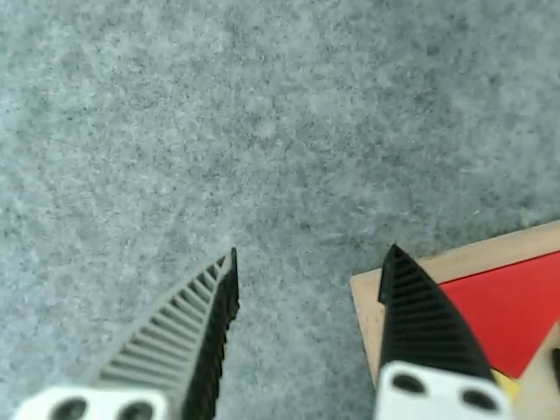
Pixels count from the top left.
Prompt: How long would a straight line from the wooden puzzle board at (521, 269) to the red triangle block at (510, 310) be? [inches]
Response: roughly 0.6 in

